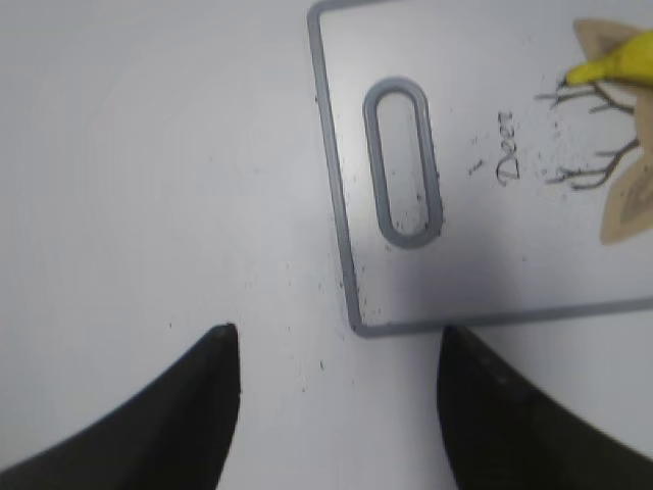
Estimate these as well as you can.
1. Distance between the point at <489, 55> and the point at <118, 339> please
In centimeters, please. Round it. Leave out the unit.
31
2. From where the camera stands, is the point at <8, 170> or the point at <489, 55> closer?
point at <489, 55>
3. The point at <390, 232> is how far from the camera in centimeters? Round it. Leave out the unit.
32
